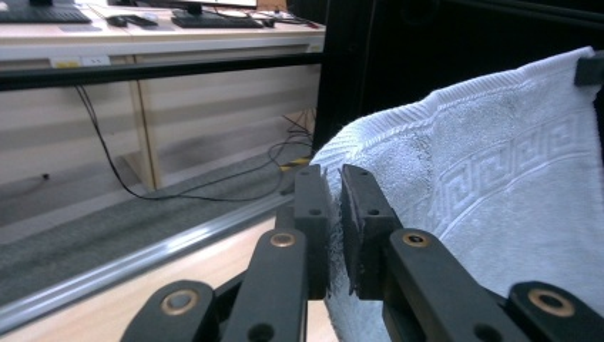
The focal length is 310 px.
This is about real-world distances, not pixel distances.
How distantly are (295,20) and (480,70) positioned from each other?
124.5cm

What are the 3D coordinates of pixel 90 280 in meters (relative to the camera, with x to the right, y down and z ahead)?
(-0.295, 0.152, 0.428)

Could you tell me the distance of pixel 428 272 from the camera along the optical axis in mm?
60

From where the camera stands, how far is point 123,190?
147.8 centimetres

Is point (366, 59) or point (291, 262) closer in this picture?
point (291, 262)

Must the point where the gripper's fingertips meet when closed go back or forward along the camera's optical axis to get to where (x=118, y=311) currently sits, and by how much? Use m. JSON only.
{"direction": "forward", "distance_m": 0.278}

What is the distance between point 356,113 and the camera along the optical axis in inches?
61.49

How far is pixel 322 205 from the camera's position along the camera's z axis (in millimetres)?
87

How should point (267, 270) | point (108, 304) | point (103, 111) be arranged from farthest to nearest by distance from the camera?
point (103, 111) > point (108, 304) > point (267, 270)

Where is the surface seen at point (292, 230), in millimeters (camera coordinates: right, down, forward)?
(-2, 15, 77)

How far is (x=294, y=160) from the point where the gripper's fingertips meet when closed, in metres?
1.831

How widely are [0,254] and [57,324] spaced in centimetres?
110.8

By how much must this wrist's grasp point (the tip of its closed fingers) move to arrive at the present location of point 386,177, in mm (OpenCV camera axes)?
(31, -4, 36)

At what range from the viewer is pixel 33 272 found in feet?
3.549

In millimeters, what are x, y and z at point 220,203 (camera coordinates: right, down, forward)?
(-400, 154, 1506)

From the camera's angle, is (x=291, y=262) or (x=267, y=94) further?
(x=267, y=94)

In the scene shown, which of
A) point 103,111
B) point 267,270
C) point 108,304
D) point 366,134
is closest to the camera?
point 267,270

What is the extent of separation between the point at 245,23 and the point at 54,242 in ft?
4.243

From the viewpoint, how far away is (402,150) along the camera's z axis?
0.539 ft

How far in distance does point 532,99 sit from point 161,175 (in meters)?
1.655

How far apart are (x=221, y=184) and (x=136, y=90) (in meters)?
0.607

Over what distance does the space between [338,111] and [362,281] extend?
154.5cm

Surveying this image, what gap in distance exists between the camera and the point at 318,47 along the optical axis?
5.873 feet

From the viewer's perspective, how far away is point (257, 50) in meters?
1.547

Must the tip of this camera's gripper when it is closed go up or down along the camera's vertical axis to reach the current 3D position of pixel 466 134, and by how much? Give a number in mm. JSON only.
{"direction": "up", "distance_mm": 31}

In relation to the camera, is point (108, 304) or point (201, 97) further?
point (201, 97)

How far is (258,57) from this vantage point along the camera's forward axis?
109.8cm
